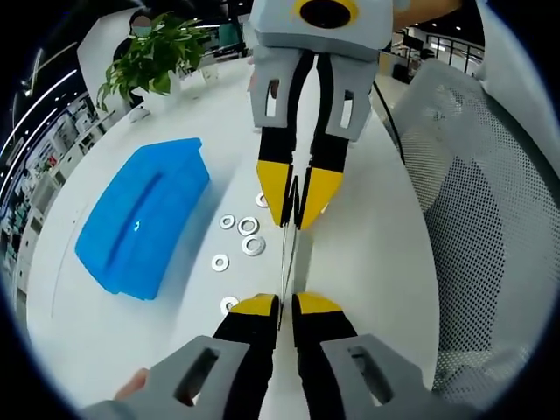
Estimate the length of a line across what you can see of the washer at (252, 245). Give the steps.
True span ≈ 1.9 cm
Opposite edges: (241, 245), (264, 245)
Span in pixels = 264 − 241 = 23 px
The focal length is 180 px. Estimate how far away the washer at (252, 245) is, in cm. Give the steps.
Depth = focal length × true span ÷ span in pixels = 180 × 1.9 ÷ 23 = 14.9 cm
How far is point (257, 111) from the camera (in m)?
0.104
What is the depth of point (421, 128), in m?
0.207
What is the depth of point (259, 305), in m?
0.092
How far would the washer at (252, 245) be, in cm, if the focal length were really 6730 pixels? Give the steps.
Depth = focal length × true span ÷ span in pixels = 6730 × 1.9 ÷ 23 = 556.0 cm
